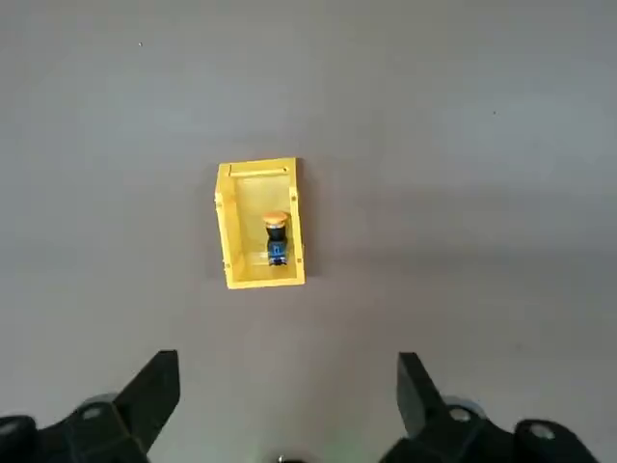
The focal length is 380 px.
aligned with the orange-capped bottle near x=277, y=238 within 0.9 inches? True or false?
false
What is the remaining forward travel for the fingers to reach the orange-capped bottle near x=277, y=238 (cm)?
42.2 centimeters
